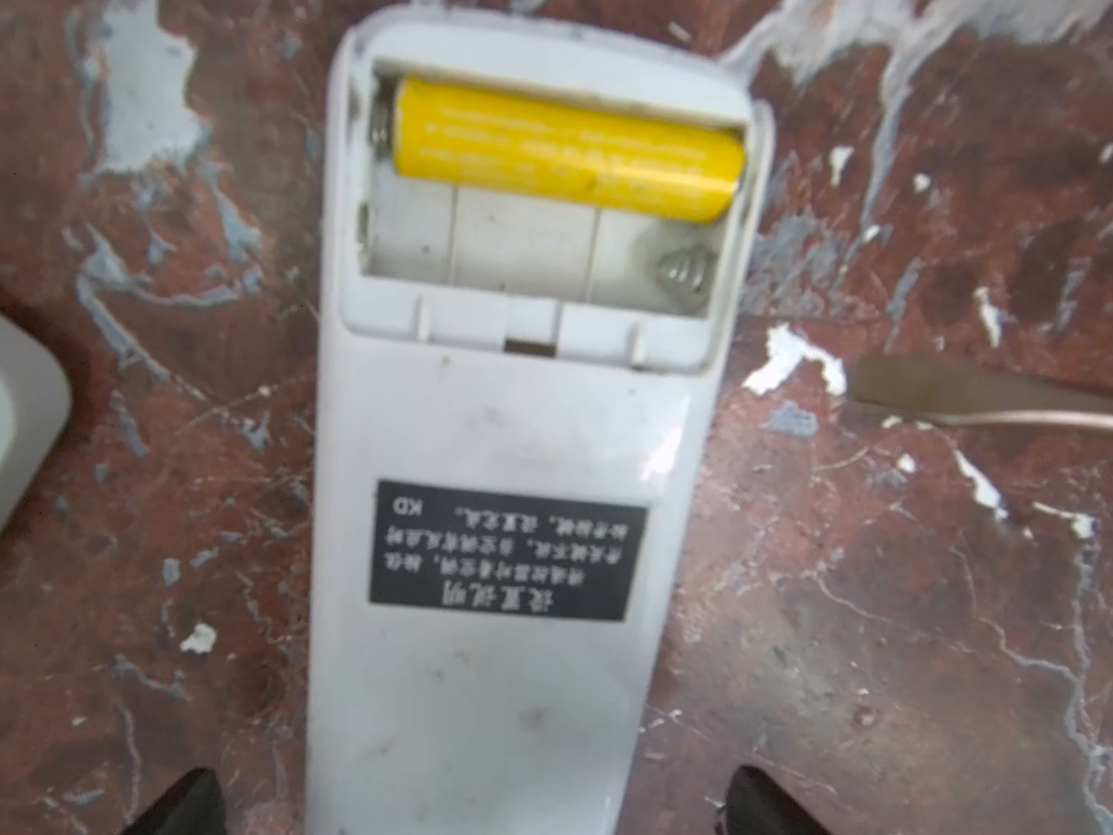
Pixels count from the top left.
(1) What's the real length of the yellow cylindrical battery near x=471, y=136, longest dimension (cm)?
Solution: Approx. 4.0 centimeters
